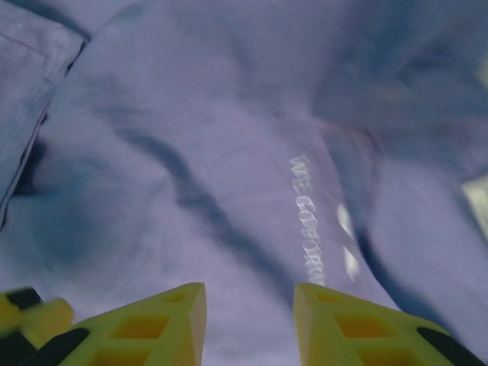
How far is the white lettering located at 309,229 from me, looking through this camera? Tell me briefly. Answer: Maybe 17.9 centimeters.
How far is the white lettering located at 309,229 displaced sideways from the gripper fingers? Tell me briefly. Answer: Looks like 3.6 centimeters right.
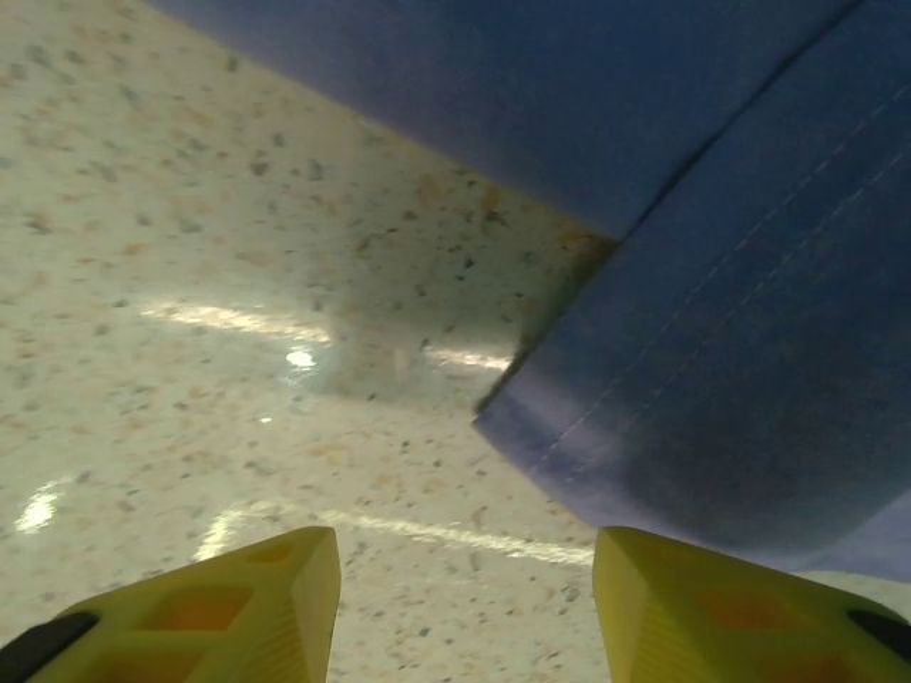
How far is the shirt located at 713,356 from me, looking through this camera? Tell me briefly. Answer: Maybe 9.7 centimeters.
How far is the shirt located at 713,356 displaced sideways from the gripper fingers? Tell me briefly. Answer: Looks like 4.3 centimeters right.
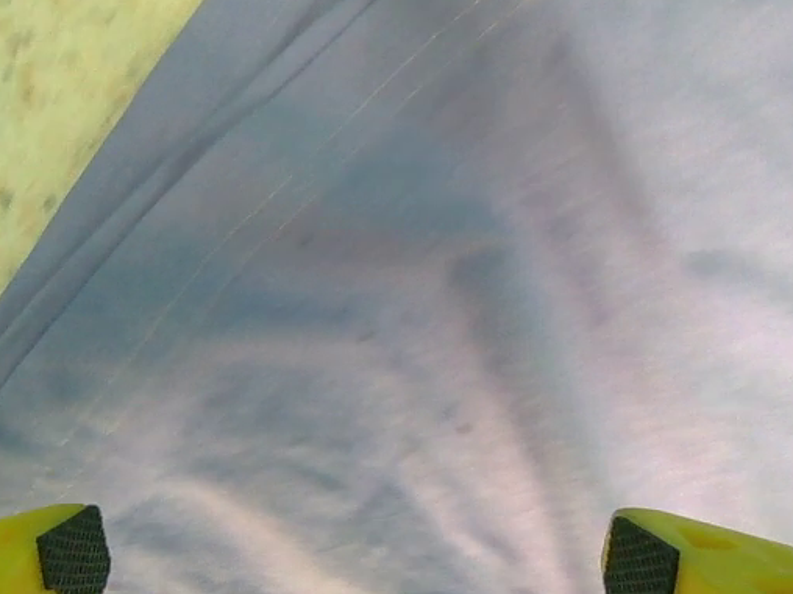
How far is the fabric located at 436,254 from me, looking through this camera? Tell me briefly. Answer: Maybe 14.7 centimeters.
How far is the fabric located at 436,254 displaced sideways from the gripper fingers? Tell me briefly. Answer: Looks like 2.0 centimeters right.
